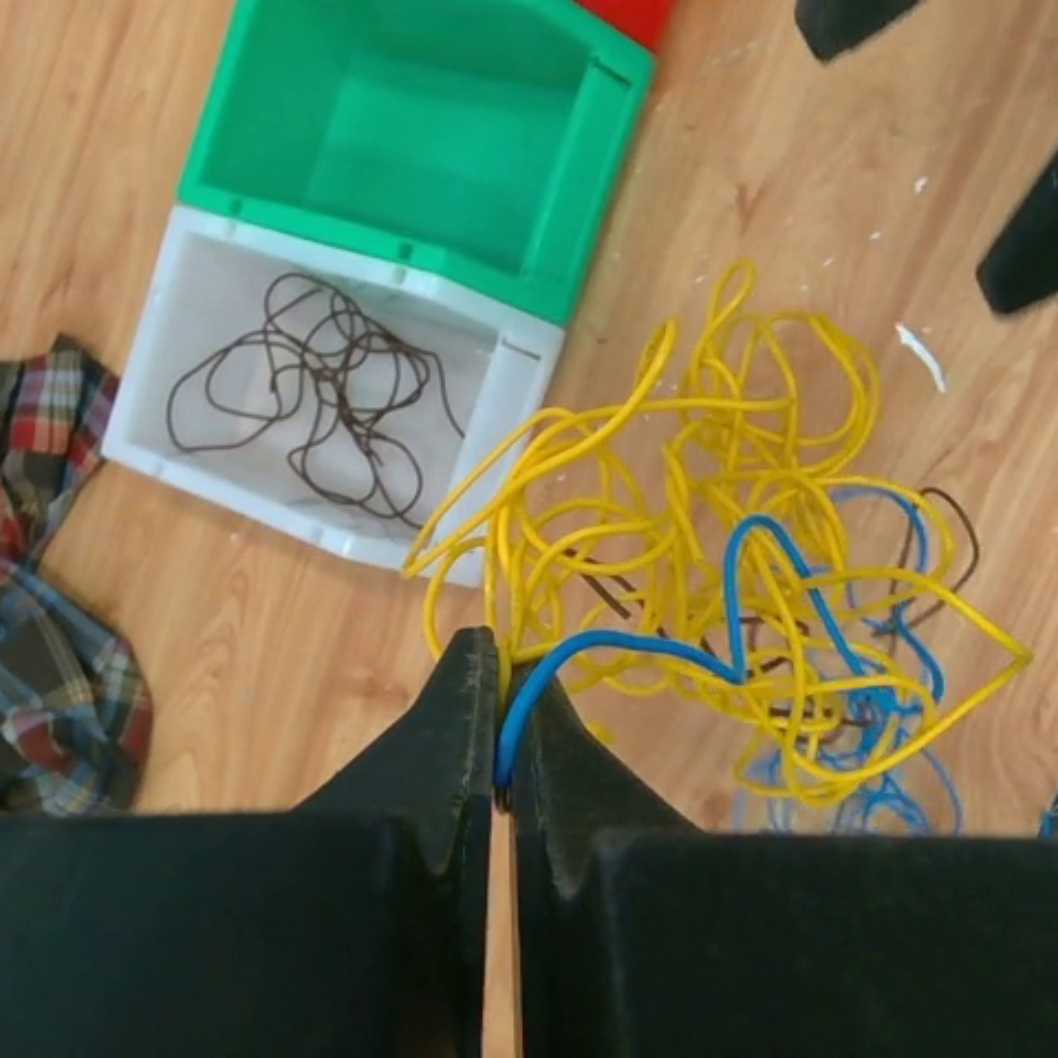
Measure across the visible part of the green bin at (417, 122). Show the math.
True size ≈ 18.4 cm
Edges: (224, 53), (616, 179)
Size in pixels = √((616 - 224)² + (179 - 53)²) = 412 px
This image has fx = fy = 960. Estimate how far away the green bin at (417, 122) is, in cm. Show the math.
Distance from the camera = focal length × true size / size in pixels = 960 × 18.4 / 412 = 42.9 cm
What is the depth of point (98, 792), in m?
0.504
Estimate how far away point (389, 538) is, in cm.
40.5
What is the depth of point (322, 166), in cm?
49.0
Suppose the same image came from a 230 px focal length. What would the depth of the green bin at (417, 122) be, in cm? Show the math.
Distance from the camera = focal length × true size / size in pixels = 230 × 18.4 / 412 = 10.3 cm
